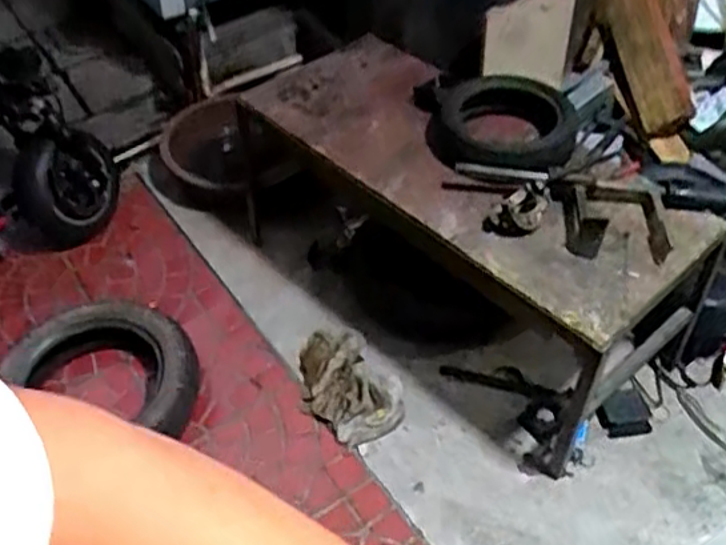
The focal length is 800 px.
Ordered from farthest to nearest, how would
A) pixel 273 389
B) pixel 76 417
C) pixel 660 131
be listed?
pixel 660 131, pixel 273 389, pixel 76 417

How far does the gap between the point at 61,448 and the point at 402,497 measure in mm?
1114

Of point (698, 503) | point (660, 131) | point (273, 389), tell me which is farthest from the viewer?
point (660, 131)

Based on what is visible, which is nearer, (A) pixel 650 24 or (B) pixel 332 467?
(B) pixel 332 467

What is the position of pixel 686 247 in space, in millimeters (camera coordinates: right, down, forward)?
(483, -38, 1215)

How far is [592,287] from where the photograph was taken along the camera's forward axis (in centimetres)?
116.9

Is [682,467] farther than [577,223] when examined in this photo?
Yes

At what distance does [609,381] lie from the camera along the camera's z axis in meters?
1.337

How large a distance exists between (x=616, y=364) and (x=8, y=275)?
1.296 m

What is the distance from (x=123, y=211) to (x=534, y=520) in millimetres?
1053

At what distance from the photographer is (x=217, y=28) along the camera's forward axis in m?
2.125

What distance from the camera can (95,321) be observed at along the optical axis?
1.504m

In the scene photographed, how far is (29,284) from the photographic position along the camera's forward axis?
1779 millimetres

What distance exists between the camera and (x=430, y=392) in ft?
4.864

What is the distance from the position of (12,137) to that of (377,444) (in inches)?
41.50

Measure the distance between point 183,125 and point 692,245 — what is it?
1240 mm

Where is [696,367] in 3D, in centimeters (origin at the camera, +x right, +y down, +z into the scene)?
(62.3, 17.7, 152.3)

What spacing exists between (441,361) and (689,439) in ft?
1.494

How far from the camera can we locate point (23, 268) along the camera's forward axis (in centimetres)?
175.7

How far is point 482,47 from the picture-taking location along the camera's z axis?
1617 millimetres

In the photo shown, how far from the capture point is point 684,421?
145.3cm

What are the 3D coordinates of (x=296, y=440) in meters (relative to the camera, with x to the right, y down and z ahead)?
(-0.122, 0.306, 1.459)
